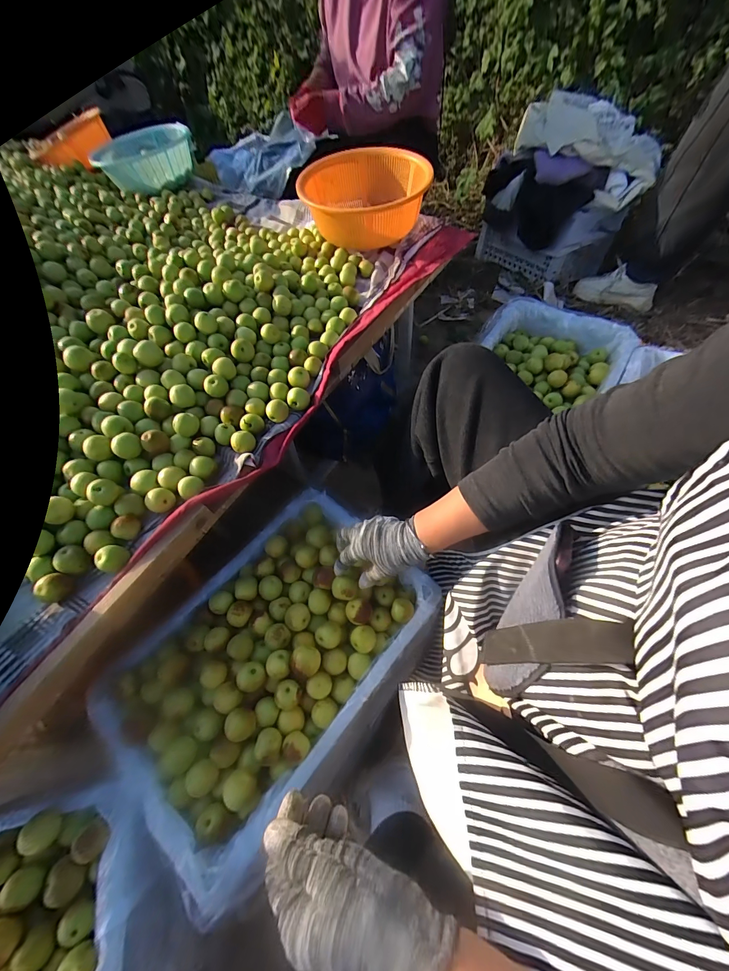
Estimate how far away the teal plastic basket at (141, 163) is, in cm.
95.0
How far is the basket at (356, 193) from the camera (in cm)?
74.4
